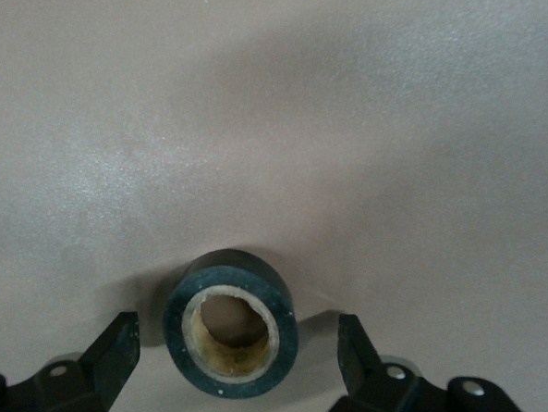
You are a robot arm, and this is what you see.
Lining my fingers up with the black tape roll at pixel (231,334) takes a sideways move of 2 mm left.
